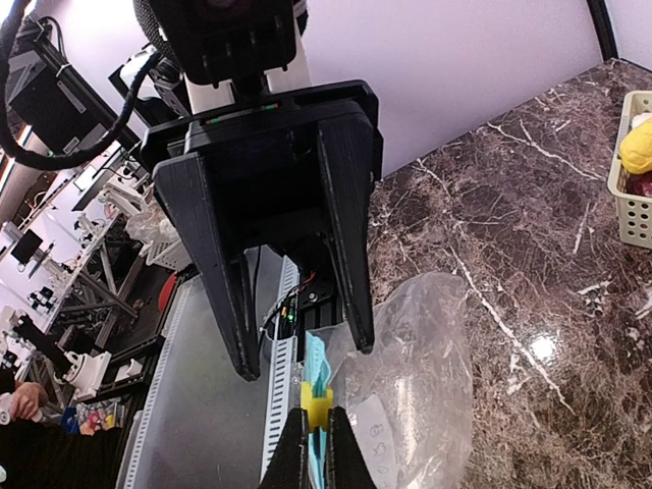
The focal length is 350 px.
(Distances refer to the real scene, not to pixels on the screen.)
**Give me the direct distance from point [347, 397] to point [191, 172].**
around 36.1 centimeters

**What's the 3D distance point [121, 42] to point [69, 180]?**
around 376.0 centimeters

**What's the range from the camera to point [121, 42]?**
around 53.9 centimeters

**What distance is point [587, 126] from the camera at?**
around 42.3 centimeters

